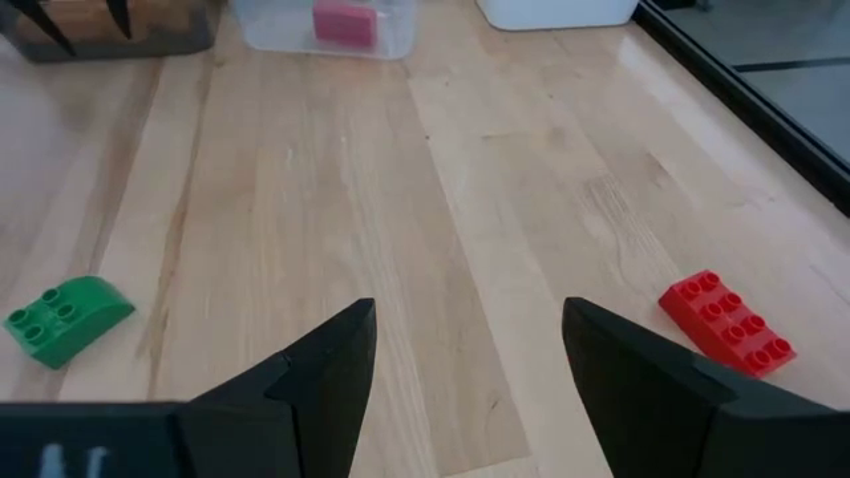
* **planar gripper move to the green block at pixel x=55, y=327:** 20.0 centimetres to the left, 6.1 centimetres down.
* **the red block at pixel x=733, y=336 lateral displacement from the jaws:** 15.2 centimetres to the right.
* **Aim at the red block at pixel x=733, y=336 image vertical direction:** Down.
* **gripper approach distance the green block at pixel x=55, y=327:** 9.1 centimetres.
